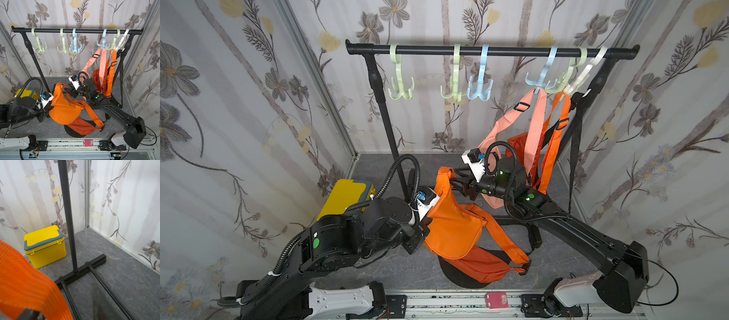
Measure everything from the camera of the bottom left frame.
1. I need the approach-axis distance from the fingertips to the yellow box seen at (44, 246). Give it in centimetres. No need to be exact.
approximately 34 centimetres
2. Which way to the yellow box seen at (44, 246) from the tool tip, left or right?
left
